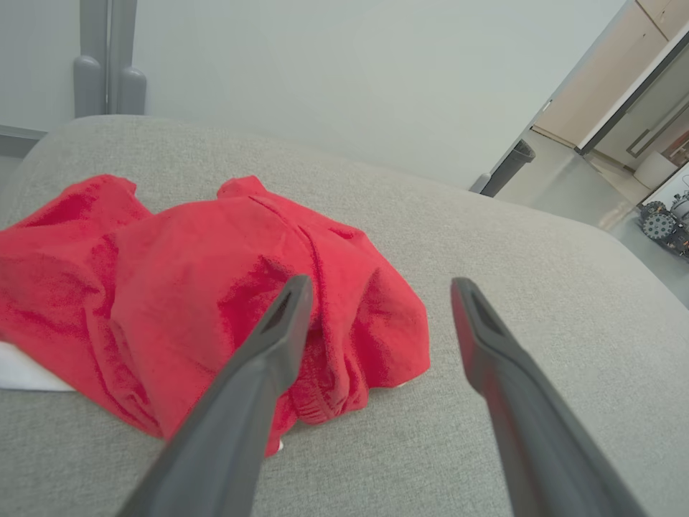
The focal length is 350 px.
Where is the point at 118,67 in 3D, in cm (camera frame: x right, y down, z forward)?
(-39.1, -33.1, 61.4)

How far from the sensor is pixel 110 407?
0.576ft

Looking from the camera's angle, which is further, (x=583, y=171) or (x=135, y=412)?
(x=583, y=171)

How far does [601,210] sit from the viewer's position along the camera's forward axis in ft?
8.436

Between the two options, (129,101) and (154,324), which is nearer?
(154,324)

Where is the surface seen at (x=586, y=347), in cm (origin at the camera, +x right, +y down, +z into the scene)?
(27.5, 10.1, 38.0)

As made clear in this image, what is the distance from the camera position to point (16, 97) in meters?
0.607

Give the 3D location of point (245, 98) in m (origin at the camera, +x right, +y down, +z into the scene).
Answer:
(-0.201, -0.324, 0.721)

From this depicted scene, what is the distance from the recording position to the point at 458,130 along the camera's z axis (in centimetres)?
93.5

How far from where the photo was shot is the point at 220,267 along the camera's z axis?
6.33 inches

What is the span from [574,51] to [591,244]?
55.9 centimetres

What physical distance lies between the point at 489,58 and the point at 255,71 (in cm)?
53.4

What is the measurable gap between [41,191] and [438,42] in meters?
0.759

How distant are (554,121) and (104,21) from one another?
12.137 ft

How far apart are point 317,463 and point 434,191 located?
1.255ft

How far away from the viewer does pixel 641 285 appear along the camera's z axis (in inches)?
24.06

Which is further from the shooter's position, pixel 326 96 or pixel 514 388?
pixel 326 96

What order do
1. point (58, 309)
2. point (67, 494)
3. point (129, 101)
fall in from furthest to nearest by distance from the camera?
point (129, 101) > point (58, 309) > point (67, 494)

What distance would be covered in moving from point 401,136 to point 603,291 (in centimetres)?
59.1

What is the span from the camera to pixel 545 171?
264.5cm

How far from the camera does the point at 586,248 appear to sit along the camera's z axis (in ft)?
1.964

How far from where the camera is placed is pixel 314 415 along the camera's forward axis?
0.198m

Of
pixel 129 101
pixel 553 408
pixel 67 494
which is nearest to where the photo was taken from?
pixel 553 408
